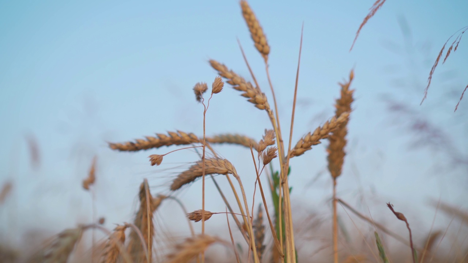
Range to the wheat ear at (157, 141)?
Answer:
Roughly 0.30 m from the viewpoint.
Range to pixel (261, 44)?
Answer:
Roughly 0.30 m from the viewpoint.
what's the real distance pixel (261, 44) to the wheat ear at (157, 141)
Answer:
The distance is about 0.13 m.
